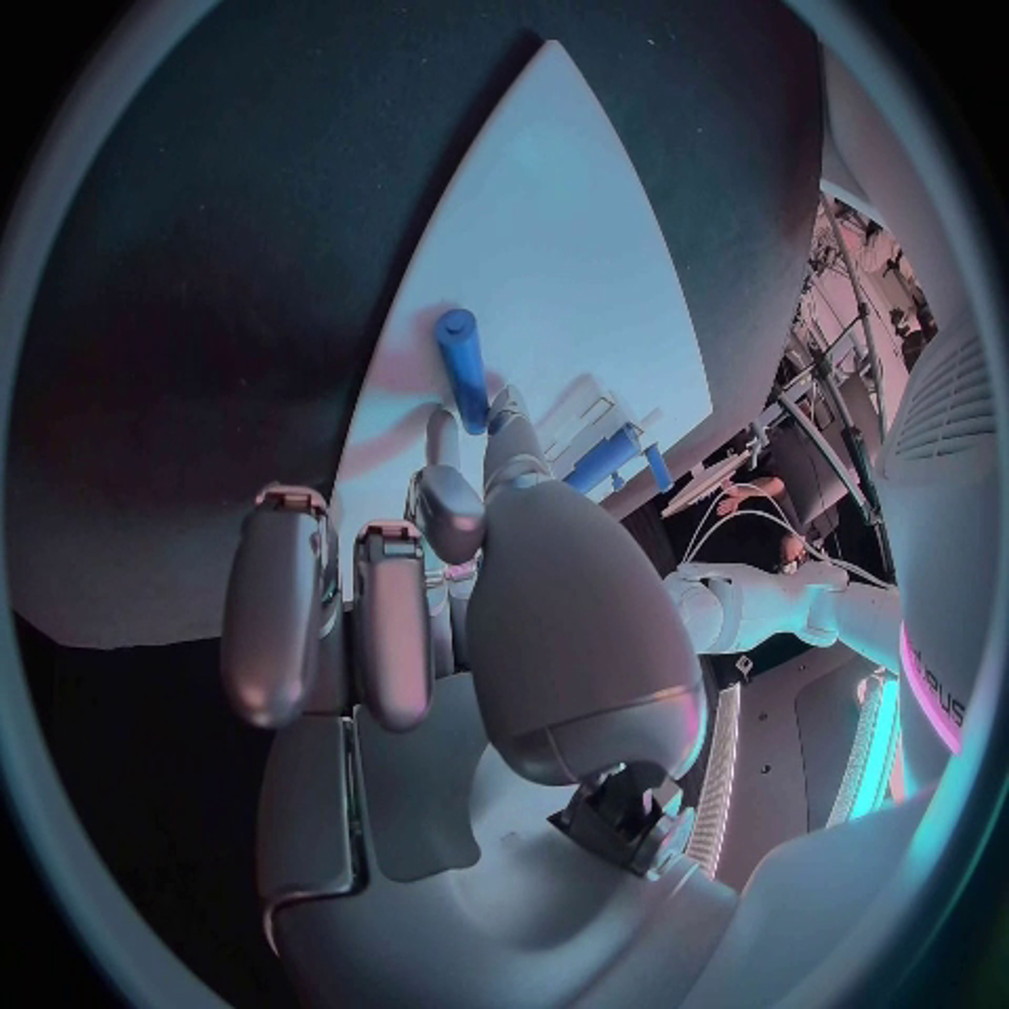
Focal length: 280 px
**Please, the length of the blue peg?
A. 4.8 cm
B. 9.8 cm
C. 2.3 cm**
A

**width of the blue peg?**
1.4 cm

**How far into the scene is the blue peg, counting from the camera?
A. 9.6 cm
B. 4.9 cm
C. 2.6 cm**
A

